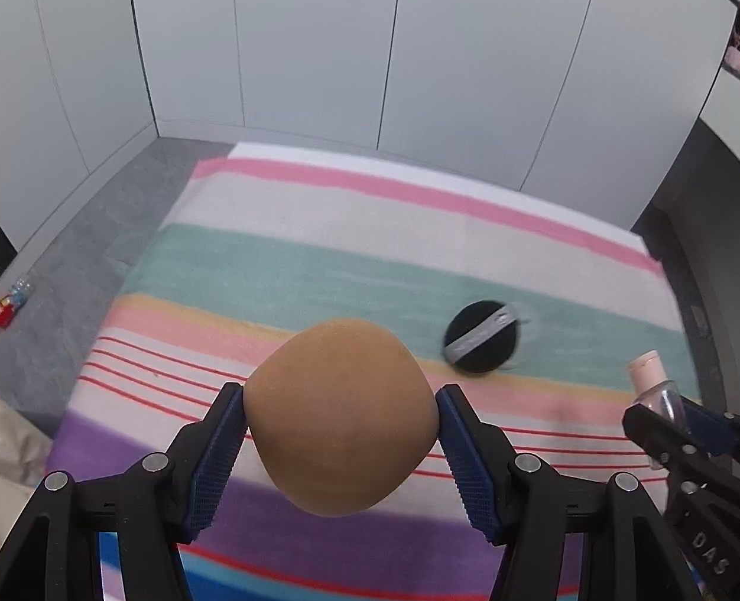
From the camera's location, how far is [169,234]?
0.291 meters

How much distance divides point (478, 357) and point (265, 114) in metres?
1.116

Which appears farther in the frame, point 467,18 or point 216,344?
point 467,18

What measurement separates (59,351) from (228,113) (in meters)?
0.928

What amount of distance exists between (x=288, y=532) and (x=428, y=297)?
0.197 meters

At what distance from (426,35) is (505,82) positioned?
0.790 feet

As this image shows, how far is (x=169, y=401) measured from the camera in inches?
8.14

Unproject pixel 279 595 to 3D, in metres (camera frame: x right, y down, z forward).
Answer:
(-0.046, 0.167, 0.150)

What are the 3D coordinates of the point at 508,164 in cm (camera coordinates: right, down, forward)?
(42.4, -40.6, 98.8)

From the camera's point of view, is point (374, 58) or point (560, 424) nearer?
point (560, 424)

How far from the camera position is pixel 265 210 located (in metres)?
0.320

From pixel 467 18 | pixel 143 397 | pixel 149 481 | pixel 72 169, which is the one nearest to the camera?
pixel 149 481

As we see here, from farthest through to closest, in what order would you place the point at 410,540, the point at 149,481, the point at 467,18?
the point at 467,18 > the point at 410,540 > the point at 149,481

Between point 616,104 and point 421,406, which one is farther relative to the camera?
point 616,104

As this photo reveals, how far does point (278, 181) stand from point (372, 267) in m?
0.143

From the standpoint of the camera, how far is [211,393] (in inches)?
8.47

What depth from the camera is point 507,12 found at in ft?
2.075

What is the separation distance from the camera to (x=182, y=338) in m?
0.234

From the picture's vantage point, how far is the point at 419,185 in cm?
36.9

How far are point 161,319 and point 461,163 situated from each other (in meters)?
1.007

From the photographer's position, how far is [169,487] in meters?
0.063

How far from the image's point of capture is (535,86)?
2.529 feet

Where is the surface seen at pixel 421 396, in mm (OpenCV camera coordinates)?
(16, 29, 107)
